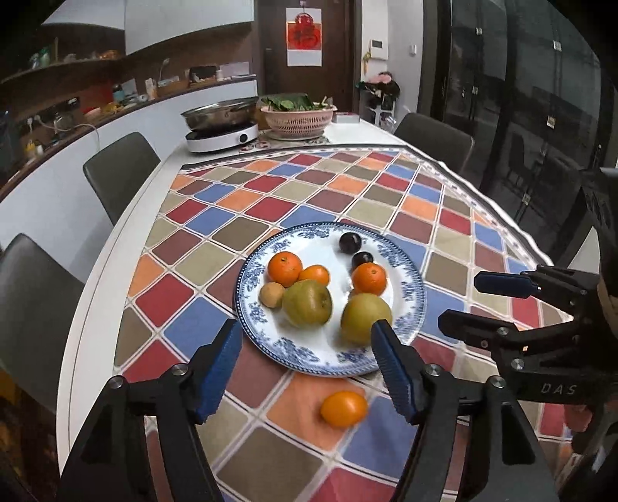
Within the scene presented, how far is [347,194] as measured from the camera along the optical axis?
17.13 inches

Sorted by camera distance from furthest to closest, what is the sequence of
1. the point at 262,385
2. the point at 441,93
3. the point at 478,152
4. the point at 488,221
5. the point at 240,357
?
the point at 441,93
the point at 478,152
the point at 488,221
the point at 240,357
the point at 262,385

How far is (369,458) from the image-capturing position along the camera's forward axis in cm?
14.4

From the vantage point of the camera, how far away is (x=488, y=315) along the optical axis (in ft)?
0.778

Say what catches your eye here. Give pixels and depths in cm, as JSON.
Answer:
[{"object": "induction cooker", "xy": [222, 136], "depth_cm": 59.8}, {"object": "blue-and-white plate", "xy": [409, 300], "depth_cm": 24.8}, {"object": "lone orange fruit", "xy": [343, 408], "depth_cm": 15.8}, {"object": "checked tablecloth", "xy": [270, 200], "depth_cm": 42.2}, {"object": "small tan fruit", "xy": [272, 294], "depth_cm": 24.4}]

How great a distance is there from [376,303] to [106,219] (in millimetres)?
1284

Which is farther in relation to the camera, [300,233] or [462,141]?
[462,141]

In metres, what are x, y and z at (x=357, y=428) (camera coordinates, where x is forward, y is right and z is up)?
(0.166, 0.044, -0.143)

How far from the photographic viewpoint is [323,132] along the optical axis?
2.365 feet

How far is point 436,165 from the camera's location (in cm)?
58.5

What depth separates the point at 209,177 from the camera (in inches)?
20.39

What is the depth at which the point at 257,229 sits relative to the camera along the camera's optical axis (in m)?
0.360

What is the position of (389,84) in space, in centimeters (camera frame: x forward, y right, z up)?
(157.1, 73.4, 157.4)

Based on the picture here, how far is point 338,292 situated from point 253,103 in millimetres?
652

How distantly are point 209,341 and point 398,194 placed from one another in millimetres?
421

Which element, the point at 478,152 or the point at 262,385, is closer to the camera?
the point at 262,385

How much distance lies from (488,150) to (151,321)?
1805mm

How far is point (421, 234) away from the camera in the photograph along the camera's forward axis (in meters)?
0.350
